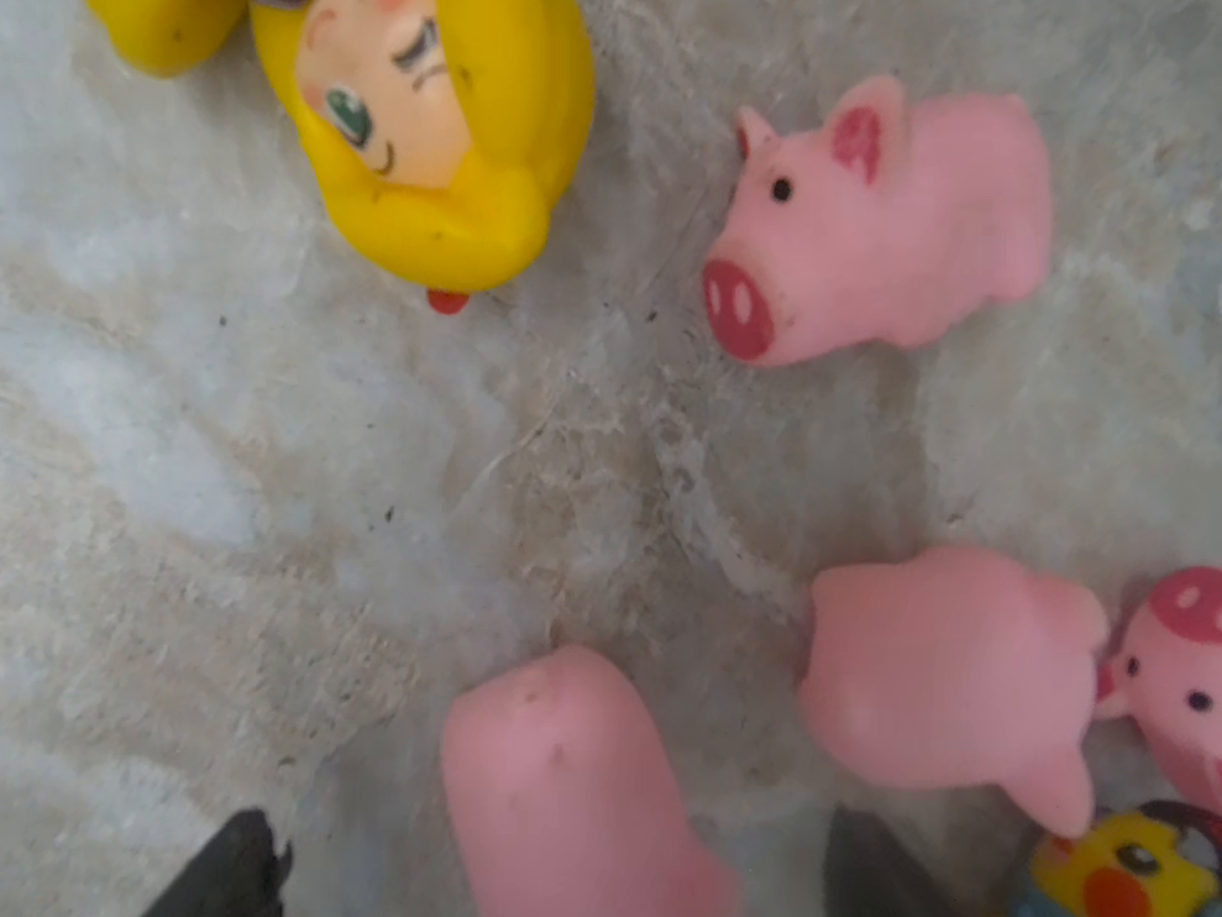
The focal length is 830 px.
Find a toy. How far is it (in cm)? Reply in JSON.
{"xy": [596, 881], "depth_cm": 10.2}
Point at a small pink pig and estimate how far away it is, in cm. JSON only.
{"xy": [892, 216], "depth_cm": 9.6}
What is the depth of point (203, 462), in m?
0.11
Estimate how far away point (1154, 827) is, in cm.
13.2
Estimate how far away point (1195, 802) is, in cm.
13.2
